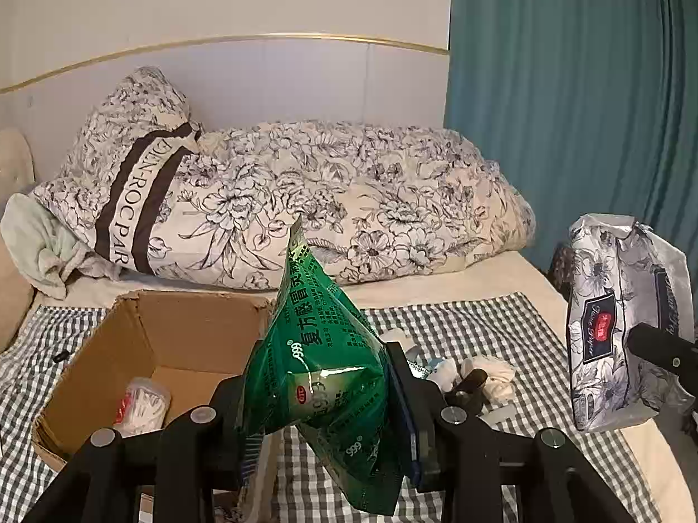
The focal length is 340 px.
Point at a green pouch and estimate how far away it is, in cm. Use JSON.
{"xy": [316, 376], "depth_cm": 8.5}
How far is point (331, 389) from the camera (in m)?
0.088
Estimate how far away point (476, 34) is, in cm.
109.2
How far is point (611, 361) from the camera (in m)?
0.137
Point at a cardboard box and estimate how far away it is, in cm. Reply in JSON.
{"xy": [186, 341], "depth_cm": 45.9}
